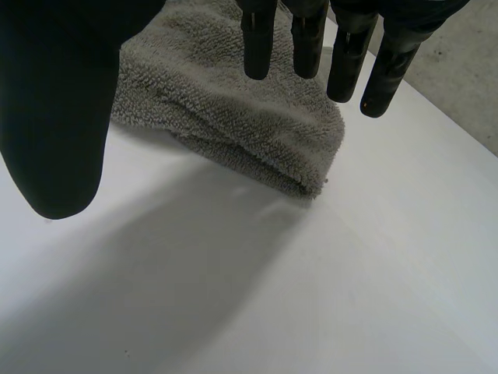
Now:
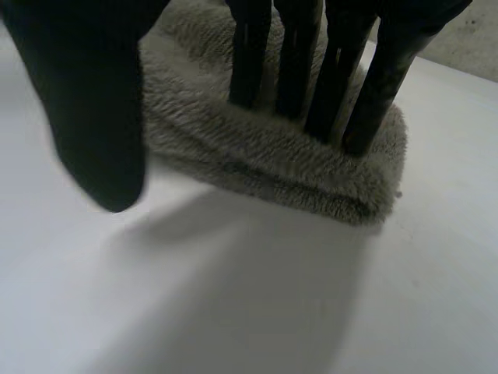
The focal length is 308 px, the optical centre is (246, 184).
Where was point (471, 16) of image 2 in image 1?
[440, 47]
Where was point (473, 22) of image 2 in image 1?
[440, 53]
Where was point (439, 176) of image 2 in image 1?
[344, 172]
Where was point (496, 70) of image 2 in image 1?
[444, 100]
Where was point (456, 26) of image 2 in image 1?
[426, 51]
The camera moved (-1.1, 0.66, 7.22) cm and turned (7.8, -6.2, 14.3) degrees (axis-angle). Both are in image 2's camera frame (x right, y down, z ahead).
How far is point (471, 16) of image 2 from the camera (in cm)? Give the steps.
In image 1: (440, 47)
Lens distortion: small
With the camera's turn undone = (440, 47) rotated by (-7.8, 6.2, -14.3) degrees = (439, 40)
Shift in x = 439 - 471 = -32 px
Pixels from centre = 439 - 246 = 193 px
Depth = (focal length * move right - pixels from centre * move ahead) / shift = (308 * (-1.1) - 193 * 7.22) / (-32) = (-338.8 - 1393.46) / (-32) = -1732.26 / (-32) = 54.1 cm
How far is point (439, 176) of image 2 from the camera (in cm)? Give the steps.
In image 1: (344, 172)
Lens distortion: small
With the camera's turn undone = (344, 172) rotated by (-7.8, 6.2, -14.3) degrees = (381, 185)
Shift in x = 381 - 439 = -58 px
Pixels from centre = 381 - 246 = 135 px
Depth = (focal length * move right - pixels from centre * move ahead) / shift = (308 * (-1.1) - 135 * 7.22) / (-58) = (-338.8 - 974.7) / (-58) = -1313.5 / (-58) = 22.6 cm
